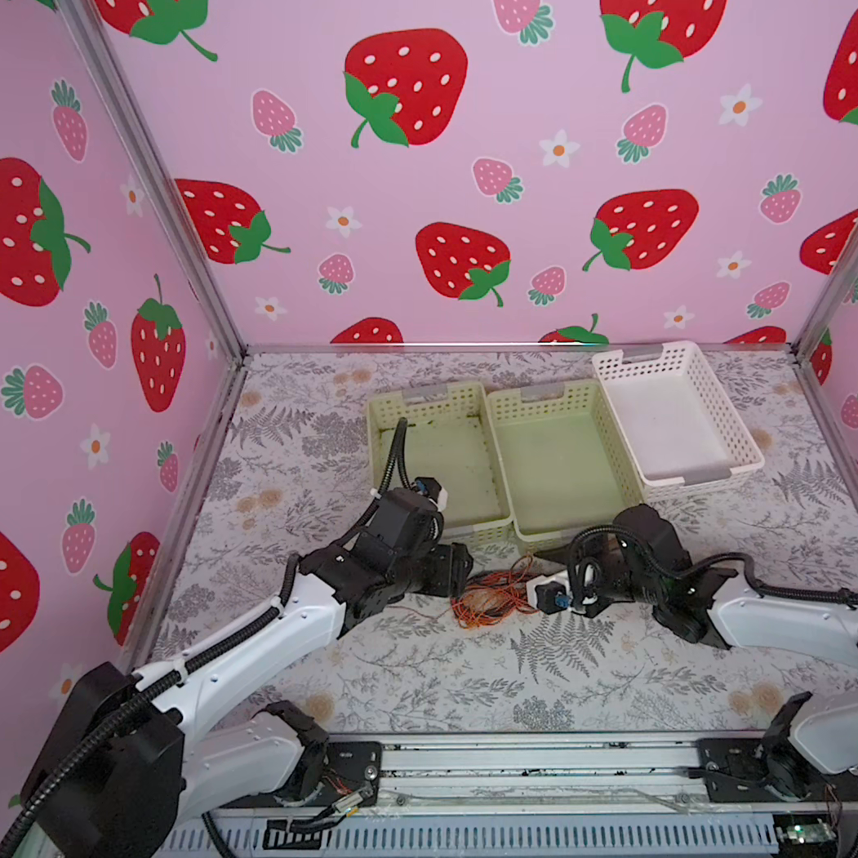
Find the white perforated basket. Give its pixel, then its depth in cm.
(669, 420), 112.8 cm
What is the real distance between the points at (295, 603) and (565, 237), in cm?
79.0
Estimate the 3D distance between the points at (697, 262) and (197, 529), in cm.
100.2
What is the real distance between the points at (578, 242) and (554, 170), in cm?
15.0
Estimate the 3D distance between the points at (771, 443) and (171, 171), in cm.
113.4
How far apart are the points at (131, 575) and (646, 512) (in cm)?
78.4
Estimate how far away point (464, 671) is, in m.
0.84
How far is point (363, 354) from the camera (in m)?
1.23
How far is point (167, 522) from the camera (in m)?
1.03
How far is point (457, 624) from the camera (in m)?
0.88
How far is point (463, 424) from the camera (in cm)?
110.2
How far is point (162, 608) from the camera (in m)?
0.91
